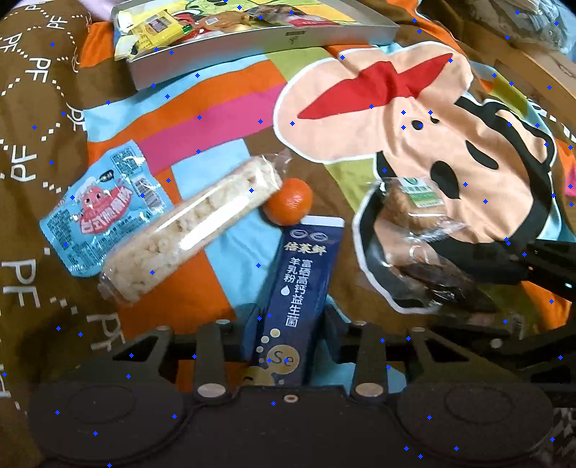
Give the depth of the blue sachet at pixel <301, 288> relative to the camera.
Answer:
0.151 m
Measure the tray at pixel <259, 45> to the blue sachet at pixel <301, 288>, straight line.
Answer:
0.234 m
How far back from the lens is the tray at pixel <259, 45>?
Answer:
0.210 m
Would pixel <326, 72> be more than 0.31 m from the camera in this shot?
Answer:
No
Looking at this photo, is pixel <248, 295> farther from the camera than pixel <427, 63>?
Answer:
No
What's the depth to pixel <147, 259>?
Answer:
0.133 m
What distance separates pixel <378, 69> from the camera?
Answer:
0.240 m
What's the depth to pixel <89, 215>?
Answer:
0.137 m
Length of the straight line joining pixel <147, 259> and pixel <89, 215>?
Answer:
0.058 m
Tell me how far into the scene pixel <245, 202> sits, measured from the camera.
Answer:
0.159 m
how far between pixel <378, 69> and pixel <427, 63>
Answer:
0.103 m
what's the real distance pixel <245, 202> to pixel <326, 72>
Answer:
0.179 m
